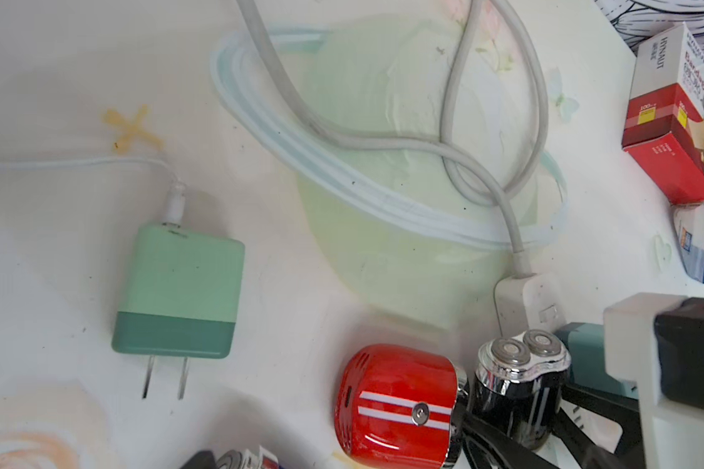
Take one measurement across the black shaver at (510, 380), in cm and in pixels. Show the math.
Physical span ≈ 5.1 cm
Opposite edges: (474, 369), (560, 397)
Span in pixels = √((560 - 474)² + (397 - 369)²) = 90 px
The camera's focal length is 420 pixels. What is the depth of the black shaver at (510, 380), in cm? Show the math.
Depth = focal length · physical span / span in pixels = 420 · 5.1 / 90 = 23.8 cm
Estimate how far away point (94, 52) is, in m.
0.177
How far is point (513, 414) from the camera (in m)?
0.226
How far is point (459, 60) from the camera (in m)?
0.294
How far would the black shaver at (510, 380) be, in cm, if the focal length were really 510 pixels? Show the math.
Depth = focal length · physical span / span in pixels = 510 · 5.1 / 90 = 28.9 cm
